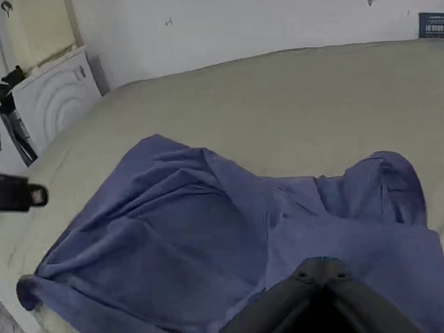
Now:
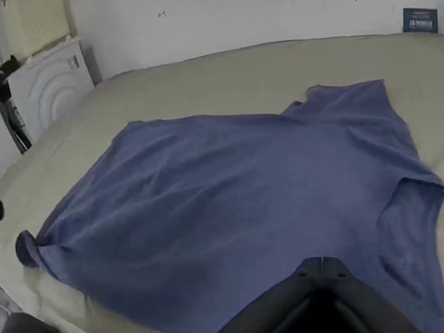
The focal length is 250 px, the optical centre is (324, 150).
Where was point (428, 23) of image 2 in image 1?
out of view
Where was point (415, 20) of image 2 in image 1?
[431, 24]
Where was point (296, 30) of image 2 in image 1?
[308, 38]
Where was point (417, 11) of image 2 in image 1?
[433, 15]
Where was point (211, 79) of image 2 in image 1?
[221, 93]
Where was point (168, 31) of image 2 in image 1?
[176, 40]
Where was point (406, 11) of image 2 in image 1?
[422, 16]
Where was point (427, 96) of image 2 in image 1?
out of view
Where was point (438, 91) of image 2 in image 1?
out of view
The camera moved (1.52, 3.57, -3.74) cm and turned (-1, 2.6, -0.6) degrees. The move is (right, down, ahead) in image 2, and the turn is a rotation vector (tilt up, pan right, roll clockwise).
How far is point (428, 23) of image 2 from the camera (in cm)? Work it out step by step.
In image 1: out of view, so can't triangulate
Estimated depth: about 104.6 cm
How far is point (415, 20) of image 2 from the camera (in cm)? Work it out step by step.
In image 1: (431, 24)
Lens distortion: too large to triangulate
Estimated depth: about 104.1 cm
